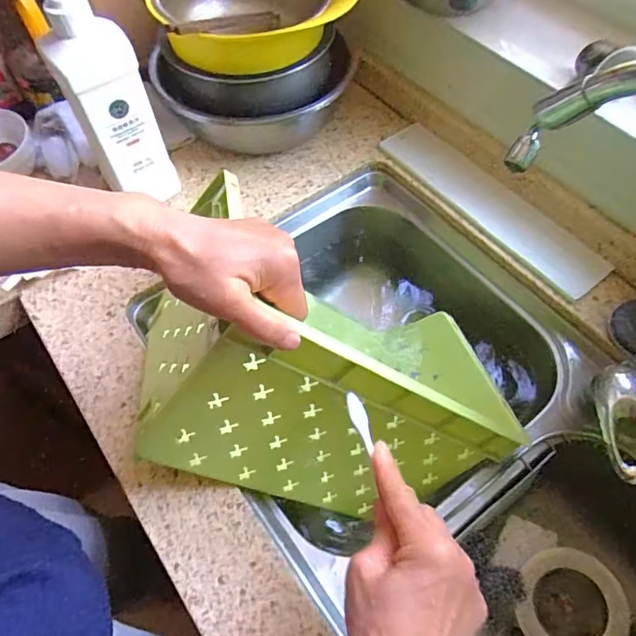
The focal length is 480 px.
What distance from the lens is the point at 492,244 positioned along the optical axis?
2.045 ft

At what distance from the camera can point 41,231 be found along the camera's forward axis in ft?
0.926

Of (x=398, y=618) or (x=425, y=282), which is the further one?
(x=425, y=282)

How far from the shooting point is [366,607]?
0.276 metres

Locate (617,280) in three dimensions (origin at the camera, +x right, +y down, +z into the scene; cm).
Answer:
(35.9, -4.5, 58.1)

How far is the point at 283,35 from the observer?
0.549 m

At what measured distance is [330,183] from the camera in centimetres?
69.1

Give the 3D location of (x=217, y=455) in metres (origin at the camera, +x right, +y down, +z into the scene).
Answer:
(-0.090, 0.123, 0.432)

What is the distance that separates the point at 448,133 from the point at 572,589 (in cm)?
59.7

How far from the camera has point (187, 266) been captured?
29.9cm

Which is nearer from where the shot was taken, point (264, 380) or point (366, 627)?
point (366, 627)

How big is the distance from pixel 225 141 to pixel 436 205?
30.0cm

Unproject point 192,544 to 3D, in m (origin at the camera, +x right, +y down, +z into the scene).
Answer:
(-0.115, 0.207, 0.444)

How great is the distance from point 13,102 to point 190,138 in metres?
0.274

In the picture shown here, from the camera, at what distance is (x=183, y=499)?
1.523 feet

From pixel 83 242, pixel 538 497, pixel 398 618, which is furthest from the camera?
pixel 538 497

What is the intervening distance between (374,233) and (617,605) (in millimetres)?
531

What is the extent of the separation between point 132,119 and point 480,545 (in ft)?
2.012

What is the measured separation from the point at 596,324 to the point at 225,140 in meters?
0.520

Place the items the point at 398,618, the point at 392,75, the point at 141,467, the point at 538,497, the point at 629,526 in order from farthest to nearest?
the point at 392,75
the point at 538,497
the point at 629,526
the point at 141,467
the point at 398,618

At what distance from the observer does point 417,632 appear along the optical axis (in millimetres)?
263

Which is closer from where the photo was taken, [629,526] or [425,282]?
[629,526]

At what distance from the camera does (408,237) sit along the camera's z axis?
0.712 m
